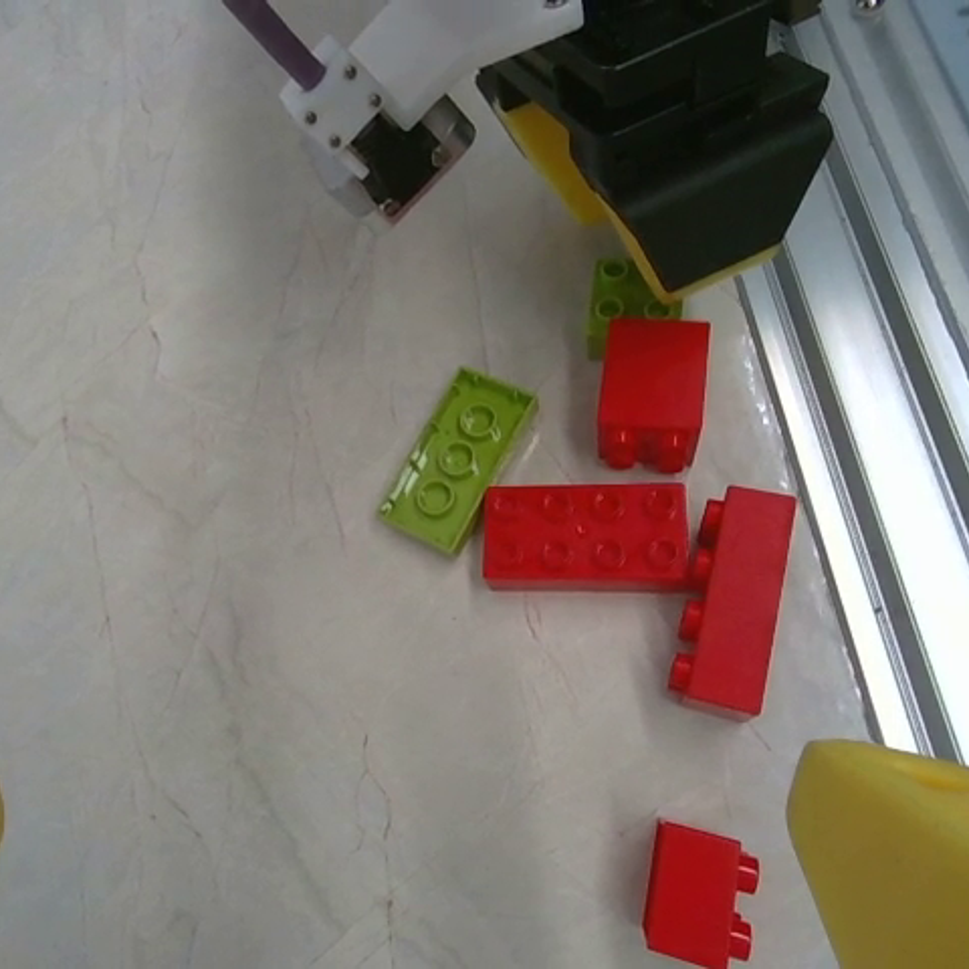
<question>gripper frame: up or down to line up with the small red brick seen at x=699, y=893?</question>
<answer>down</answer>
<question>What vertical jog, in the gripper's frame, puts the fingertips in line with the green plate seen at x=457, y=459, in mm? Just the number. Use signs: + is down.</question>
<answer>43</answer>
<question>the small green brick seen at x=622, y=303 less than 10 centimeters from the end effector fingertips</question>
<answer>no</answer>
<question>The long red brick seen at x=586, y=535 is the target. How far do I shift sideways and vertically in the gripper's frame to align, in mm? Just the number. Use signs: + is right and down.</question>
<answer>[62, 52]</answer>
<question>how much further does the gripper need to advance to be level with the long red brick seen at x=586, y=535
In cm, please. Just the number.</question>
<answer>15</answer>
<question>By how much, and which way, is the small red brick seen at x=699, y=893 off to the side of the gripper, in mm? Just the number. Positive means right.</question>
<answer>79</answer>
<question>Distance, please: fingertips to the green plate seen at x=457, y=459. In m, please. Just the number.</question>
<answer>0.20</answer>
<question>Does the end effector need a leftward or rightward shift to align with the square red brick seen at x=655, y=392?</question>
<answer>right</answer>
